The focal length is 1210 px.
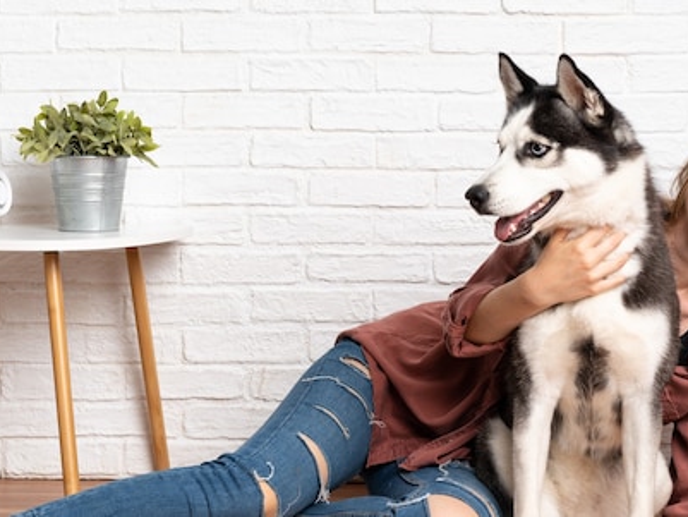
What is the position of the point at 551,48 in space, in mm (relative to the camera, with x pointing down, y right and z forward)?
(-446, 443, 2578)

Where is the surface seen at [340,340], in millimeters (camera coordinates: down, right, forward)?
(155, -6, 2279)

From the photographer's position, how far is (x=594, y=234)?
72.6 inches

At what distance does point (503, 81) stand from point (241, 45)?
90 cm

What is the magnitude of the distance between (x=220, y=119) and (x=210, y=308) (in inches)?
16.6

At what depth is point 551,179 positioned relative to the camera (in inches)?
68.9

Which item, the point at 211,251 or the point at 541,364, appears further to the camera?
the point at 211,251

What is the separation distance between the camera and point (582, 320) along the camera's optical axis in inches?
72.1

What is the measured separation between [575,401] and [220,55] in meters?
1.17

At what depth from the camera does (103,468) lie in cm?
276

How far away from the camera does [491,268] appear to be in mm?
2181

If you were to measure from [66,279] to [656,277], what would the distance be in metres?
1.41

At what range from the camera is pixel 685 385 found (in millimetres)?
2063

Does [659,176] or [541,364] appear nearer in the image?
[541,364]

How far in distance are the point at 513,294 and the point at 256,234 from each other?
3.05ft

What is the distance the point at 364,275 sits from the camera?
268 cm

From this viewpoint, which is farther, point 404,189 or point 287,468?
point 404,189

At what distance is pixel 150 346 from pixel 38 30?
731 mm

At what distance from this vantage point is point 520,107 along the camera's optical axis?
1830 millimetres

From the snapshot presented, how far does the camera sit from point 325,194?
2.66m

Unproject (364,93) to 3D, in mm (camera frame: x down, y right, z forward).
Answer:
(-357, 45, 2617)
